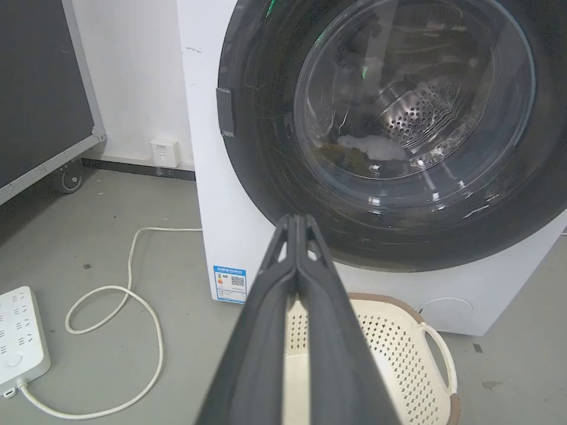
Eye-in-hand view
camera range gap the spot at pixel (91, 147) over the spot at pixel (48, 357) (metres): 0.606
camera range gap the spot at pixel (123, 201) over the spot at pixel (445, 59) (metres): 0.706
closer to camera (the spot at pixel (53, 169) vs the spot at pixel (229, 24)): spot at pixel (229, 24)
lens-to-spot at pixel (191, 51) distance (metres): 0.375
